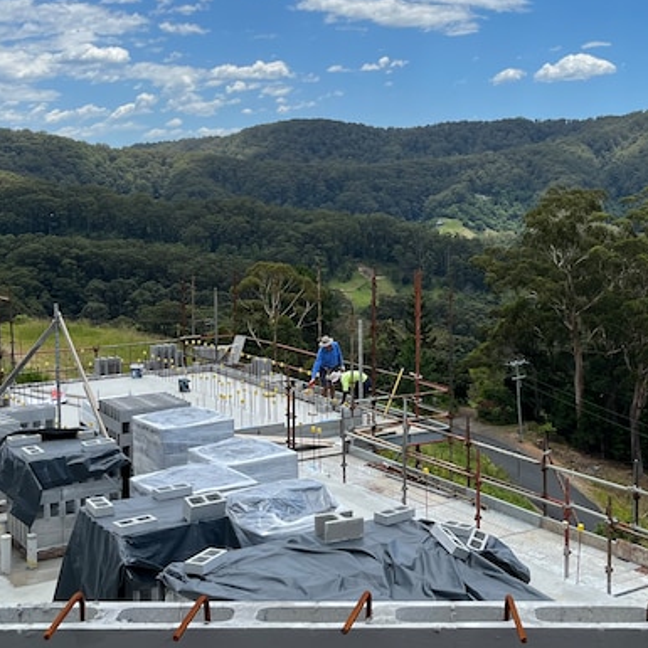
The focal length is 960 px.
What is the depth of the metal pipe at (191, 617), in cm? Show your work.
Opposite edges: (208, 597), (176, 642)
Actual size ≈ 31.7 cm
Apparent size = sqrt((208 - 176)^2 + (642 - 597)^2) = 55 px
Distance from the camera = focal length * actual size / apparent size = 960 * 31.7 / 55 = 553.3 cm
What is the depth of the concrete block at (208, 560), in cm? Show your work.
Opposite edges: (185, 573), (226, 549)
Actual size ≈ 41.8 cm
Apparent size = sqrt((226 - 185)^2 + (573 - 549)^2) = 48 px
Distance from the camera = focal length * actual size / apparent size = 960 * 41.8 / 48 = 836.0 cm
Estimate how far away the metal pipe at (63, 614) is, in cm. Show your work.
Opposite edges: (84, 593), (46, 640)
Actual size ≈ 35.2 cm
Apparent size = sqrt((84 - 46)^2 + (640 - 593)^2) = 60 px
Distance from the camera = focal length * actual size / apparent size = 960 * 35.2 / 60 = 563.2 cm
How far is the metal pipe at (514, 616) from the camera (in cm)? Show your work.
Opposite edges: (506, 596), (522, 644)
Actual size ≈ 29.9 cm
Apparent size = sqrt((522 - 506)^2 + (644 - 596)^2) = 51 px
Distance from the camera = focal length * actual size / apparent size = 960 * 29.9 / 51 = 562.8 cm
